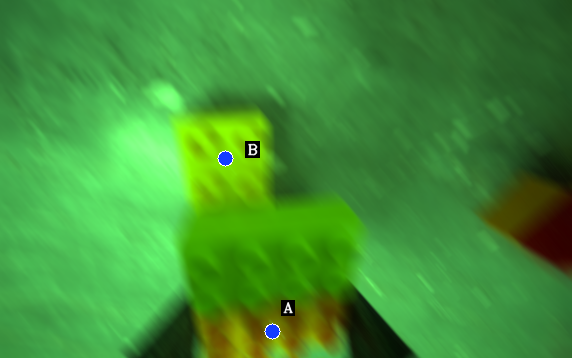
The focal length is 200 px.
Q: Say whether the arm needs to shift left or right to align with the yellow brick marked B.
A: left
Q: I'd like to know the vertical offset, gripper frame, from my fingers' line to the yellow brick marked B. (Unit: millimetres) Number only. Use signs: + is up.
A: 61
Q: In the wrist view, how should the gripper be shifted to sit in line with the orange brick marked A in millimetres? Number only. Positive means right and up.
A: -2, -8
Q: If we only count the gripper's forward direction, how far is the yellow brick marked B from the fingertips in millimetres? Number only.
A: 7
